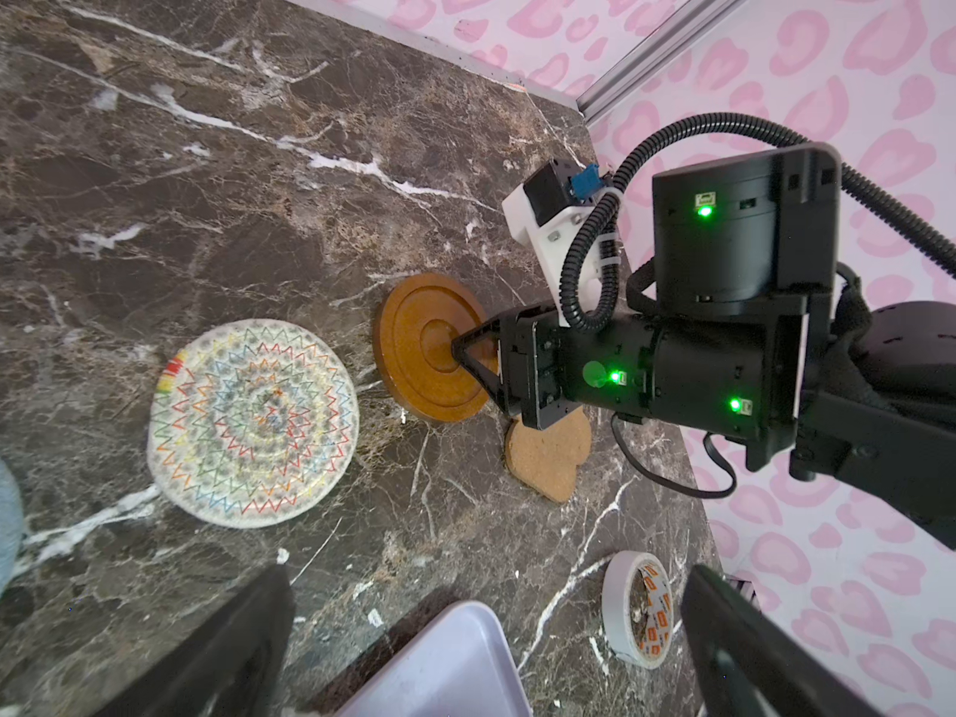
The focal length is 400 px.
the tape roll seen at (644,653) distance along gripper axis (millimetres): 164
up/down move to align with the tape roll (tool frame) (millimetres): down 326
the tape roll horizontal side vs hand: right
